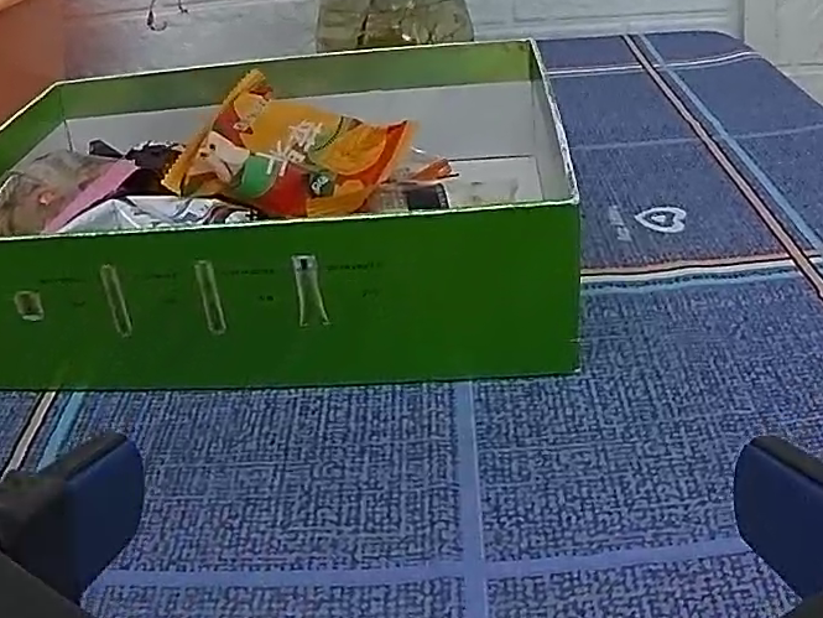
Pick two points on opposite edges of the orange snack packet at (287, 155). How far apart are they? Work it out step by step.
True span: about 8.0 cm
Endpoints: (205, 127), (378, 187)
Span in the image = sqrt((378 - 205)^2 + (187 - 127)^2) = 183 px
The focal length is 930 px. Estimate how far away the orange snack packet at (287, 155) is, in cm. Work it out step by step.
Distance = focal length * true span / span in the image = 930 * 8.0 / 183 = 40.7 cm
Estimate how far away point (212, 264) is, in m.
0.313
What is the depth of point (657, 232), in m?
0.428
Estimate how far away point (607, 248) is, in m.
0.418
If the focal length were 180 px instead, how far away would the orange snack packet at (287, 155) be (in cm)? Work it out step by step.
Distance = focal length * true span / span in the image = 180 * 8.0 / 183 = 7.9 cm
